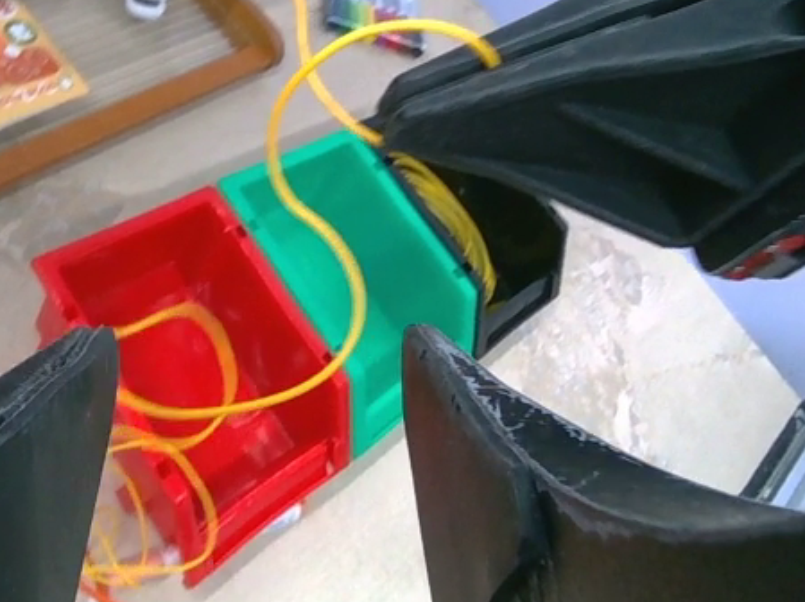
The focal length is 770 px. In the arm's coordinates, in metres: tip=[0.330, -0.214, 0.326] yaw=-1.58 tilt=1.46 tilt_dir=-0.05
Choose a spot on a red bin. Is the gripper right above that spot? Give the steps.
Red bin: pixel (176, 255)
Spot straight below the gripper: (28, 598)
Error right in the image ≈ 0.051 m
Error up in the image ≈ 0.202 m
Image right, in the arm's axes = (cos(yaw), sin(yaw)) = (cos(-1.58), sin(-1.58)) = (-0.009, -1.000)
Image up, in the arm's axes = (-sin(yaw), cos(yaw)) = (1.000, -0.009)
Move = error right * image right + error up * image up = 0.051 * (-0.009, -1.000) + 0.202 * (1.000, -0.009) = (0.202, -0.053) m
New position = tip + move = (0.330, -0.214) + (0.202, -0.053) = (0.532, -0.267) m
Length of the move = sqrt(0.202^2 + (-0.053)^2) = 0.209 m
Lined up (within 0.02 m)? 0.209 >= 0.02, so no
